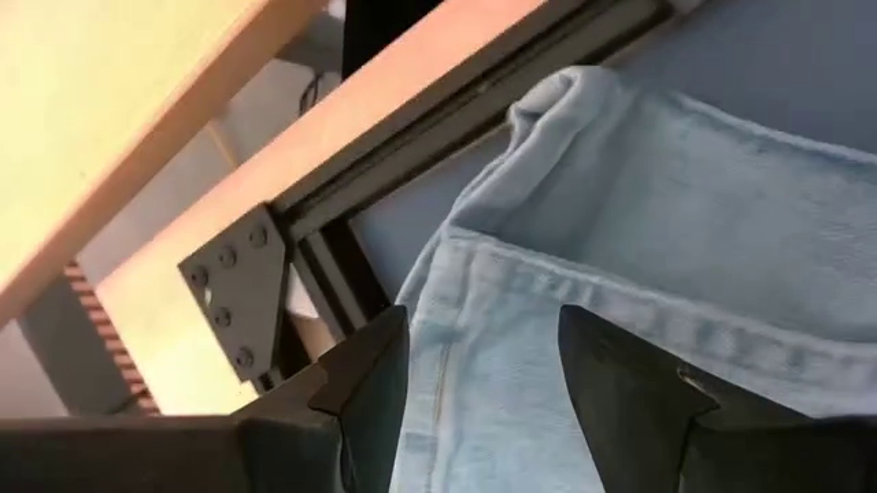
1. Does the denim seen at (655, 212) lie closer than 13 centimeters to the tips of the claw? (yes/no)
yes
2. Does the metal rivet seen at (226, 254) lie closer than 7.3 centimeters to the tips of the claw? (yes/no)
no
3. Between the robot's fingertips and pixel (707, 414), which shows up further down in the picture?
pixel (707, 414)
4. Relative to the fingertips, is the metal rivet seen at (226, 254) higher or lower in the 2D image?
higher
